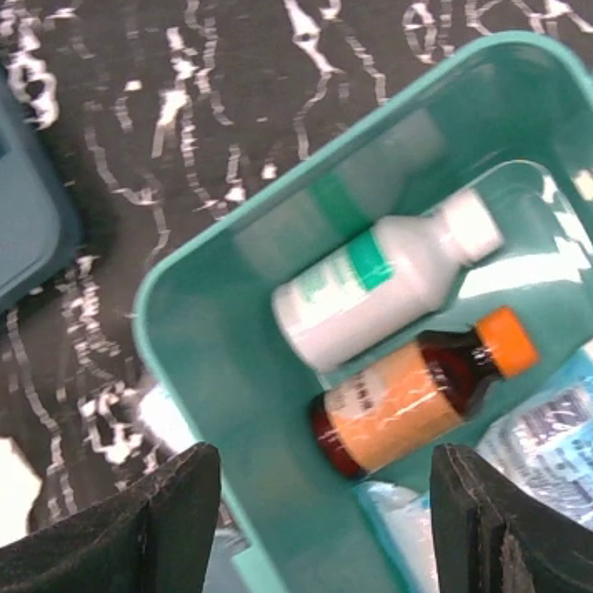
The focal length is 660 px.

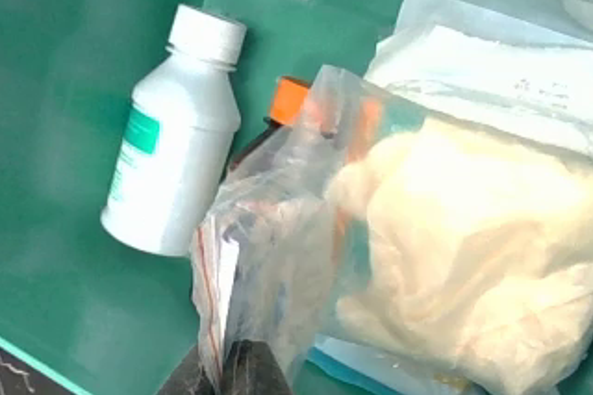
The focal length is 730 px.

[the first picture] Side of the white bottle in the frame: right.
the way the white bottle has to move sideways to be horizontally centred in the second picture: right.
